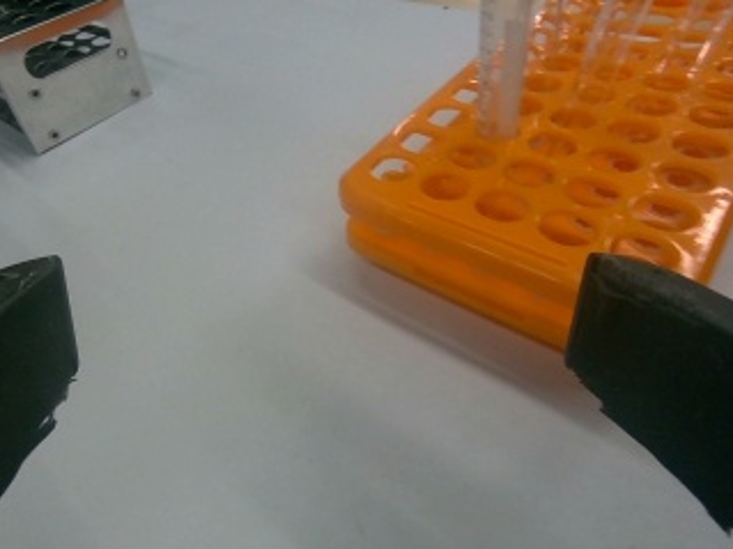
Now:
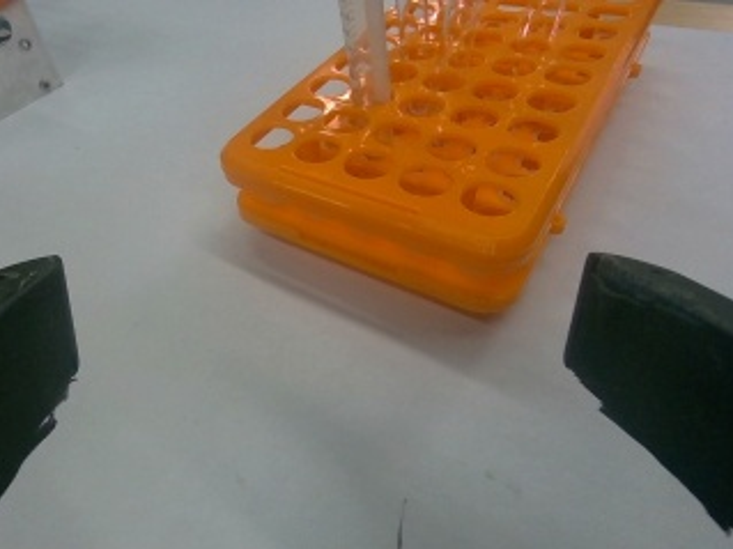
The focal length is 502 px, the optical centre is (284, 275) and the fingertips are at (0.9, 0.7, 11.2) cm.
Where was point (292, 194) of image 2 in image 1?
[411, 227]
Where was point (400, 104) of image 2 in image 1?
[529, 141]
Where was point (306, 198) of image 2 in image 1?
[425, 233]
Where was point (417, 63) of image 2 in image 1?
[541, 96]
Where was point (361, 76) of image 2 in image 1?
[484, 107]
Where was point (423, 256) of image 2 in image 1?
[558, 306]
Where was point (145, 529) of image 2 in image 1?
out of view
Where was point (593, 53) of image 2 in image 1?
out of view
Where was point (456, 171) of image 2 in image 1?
[600, 219]
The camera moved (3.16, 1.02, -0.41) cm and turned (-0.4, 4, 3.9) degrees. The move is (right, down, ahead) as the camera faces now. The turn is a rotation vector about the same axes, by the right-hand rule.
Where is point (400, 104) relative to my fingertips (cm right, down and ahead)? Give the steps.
Same point in image 1: (529, 141)
Lens distortion: small
With the camera's turn undone = (529, 141) rotated by (0.4, -4, -3.9) degrees = (478, 127)
Disparity in x = 478 - 400 = 78 px
Pixels from centre = 478 - 284 = 194 px
Depth = (focal length · move right - pixels from centre · move ahead) / disparity = (502 · 3.16 - 194 · (-0.41)) / 78 = (1586.32 - (-79.54)) / 78 = 1665.86 / 78 = 21.4 cm
Right of the camera = (x - centre x) · depth / focal length = (400 - 284) · 21.4 / 502 = 4.9 cm
Down from the camera = (y - centre y) · depth / focal length = (104 - 275) · 21.4 / 502 = -7.3 cm
From the fingertips = (right, down, depth) - fingertips = (4.9, -7.3, 21.4) - (0.9, 0.7, 11.2) = (4.0, -8.0, 10.2) cm
Between the fingers? no
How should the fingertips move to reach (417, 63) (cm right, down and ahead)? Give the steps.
Same point in image 1: (541, 96)
Lens distortion: small
With the camera's turn undone = (541, 96) rotated by (0.4, -4, -3.9) degrees = (487, 82)
Disparity in x = 487 - 417 = 70 px
Pixels from centre = 487 - 284 = 203 px
Depth = (focal length · move right - pixels from centre · move ahead) / disparity = (502 · 3.16 - 203 · (-0.41)) / 70 = (1586.32 - (-83.23)) / 70 = 1669.55 / 70 = 23.9 cm
Right of the camera = (x - centre x) · depth / focal length = (417 - 284) · 23.9 / 502 = 6.3 cm
Down from the camera = (y - centre y) · depth / focal length = (63 - 275) · 23.9 / 502 = -10.1 cm
From the fingertips = (right, down, depth) - fingertips = (6.3, -10.1, 23.9) - (0.9, 0.7, 11.2) = (5.4, -10.8, 12.7) cm
Between the fingers? no
